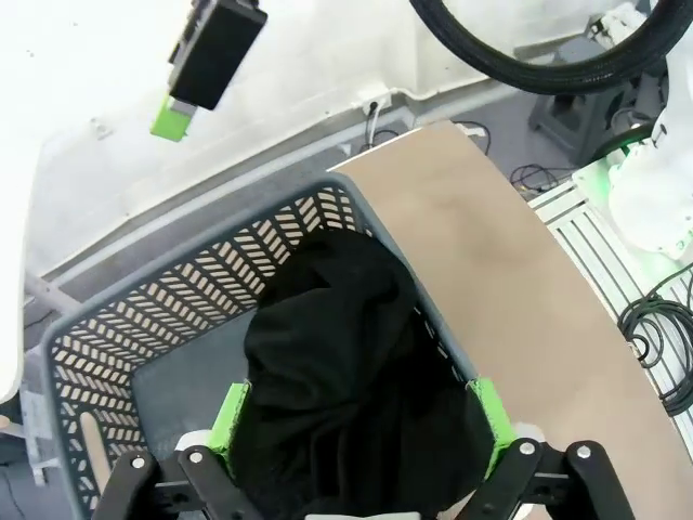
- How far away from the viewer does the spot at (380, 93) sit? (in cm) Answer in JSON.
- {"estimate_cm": 155.9}
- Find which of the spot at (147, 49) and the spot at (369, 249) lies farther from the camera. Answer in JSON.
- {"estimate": "spot at (147, 49)"}
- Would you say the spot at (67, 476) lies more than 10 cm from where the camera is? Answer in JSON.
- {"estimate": true}
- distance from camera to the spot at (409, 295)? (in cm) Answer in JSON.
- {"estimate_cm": 22.0}
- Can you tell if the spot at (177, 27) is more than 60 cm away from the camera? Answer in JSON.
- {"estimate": true}
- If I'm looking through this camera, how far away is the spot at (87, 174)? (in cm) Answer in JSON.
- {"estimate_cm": 129.7}
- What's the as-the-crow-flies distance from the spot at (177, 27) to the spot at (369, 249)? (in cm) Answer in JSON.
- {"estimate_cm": 120.7}
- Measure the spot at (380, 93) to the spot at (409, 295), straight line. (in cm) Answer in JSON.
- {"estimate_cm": 153.0}
